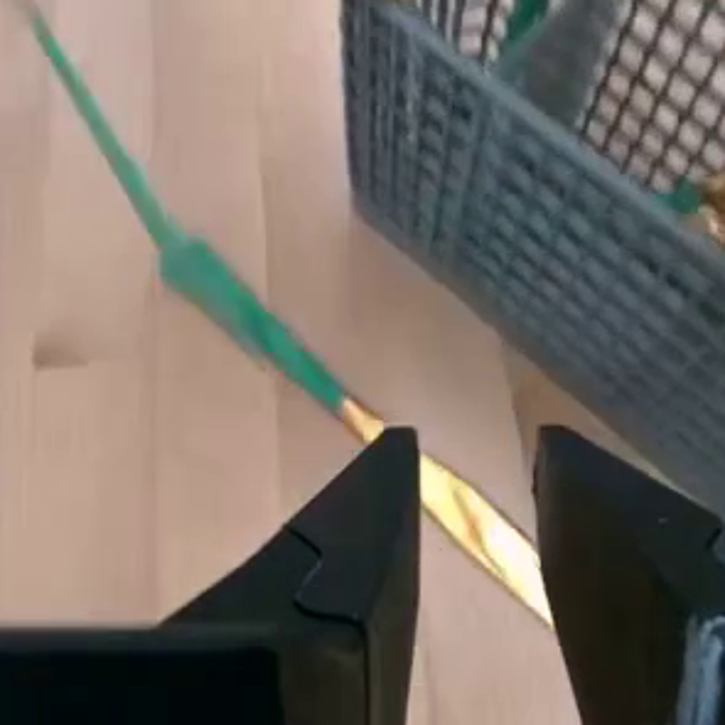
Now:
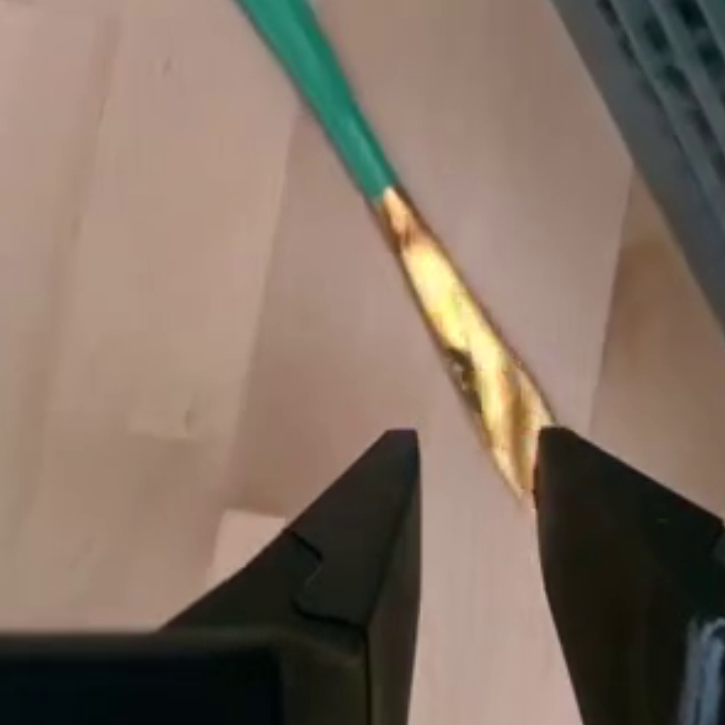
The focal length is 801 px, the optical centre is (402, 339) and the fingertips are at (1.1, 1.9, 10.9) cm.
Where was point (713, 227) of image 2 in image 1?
[576, 364]
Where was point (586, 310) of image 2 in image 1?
[501, 438]
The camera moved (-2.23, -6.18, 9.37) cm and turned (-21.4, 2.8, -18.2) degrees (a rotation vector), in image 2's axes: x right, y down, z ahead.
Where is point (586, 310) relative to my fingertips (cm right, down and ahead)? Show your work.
Match in image 1: (501, 438)
Lens distortion: small
Corrected for the turn = (501, 438) rotated by (21.4, -2.8, 18.2) degrees = (475, 160)
Disparity in y = 160 − 310 = -150 px
Pixels from centre = 160 − 339 = -179 px
Depth = (focal length × move down − pixels from centre × move ahead) ÷ disparity = (801 × (-6.18) − (-179) × 9.37) ÷ (-150) = (-4950.18 − (-1677.23)) ÷ (-150) = -3272.95 ÷ (-150) = 21.8 cm
Right of the camera = (x − centre x) × depth ÷ focal length = (586 − 402) × 21.8 ÷ 801 = 5.0 cm
Down from the camera = (y − centre y) × depth ÷ focal length = (310 − 339) × 21.8 ÷ 801 = -0.8 cm
From the fingertips = (right, down, depth) − fingertips = (5.0, -0.8, 21.8) − (1.1, 1.9, 10.9) = (3.9, -2.7, 10.9) cm
Between the fingers? no
